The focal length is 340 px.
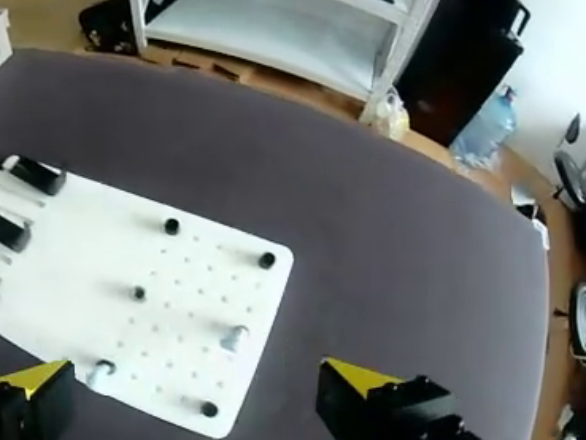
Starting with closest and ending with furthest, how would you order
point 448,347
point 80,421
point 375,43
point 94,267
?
point 80,421 → point 94,267 → point 448,347 → point 375,43

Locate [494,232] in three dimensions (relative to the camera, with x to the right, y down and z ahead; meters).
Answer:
(0.259, 0.009, 0.369)

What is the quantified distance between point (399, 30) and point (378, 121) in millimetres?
421

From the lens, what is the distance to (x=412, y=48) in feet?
5.07

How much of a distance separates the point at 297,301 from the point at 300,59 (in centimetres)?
136.7

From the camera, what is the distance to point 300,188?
12.44 inches

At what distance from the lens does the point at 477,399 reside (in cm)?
27.0

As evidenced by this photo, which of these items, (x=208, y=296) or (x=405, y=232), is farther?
(x=405, y=232)

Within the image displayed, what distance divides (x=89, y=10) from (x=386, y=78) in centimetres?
152.1

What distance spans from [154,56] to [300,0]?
0.81 metres

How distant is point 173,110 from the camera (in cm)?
32.6

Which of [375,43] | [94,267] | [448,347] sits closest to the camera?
[94,267]

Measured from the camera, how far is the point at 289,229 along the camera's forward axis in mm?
293

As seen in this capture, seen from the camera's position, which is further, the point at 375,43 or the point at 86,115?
the point at 375,43

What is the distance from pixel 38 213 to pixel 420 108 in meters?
1.63

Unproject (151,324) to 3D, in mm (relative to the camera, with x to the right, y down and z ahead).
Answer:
(-101, 77, 220)

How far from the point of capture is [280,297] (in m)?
0.26

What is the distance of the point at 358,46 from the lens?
156.0 centimetres

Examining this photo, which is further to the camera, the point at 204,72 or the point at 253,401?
the point at 204,72

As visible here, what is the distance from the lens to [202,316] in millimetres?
234

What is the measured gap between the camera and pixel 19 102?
0.945 feet

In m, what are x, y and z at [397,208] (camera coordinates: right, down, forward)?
(0.109, -0.013, 0.337)

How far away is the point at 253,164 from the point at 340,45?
1.49m
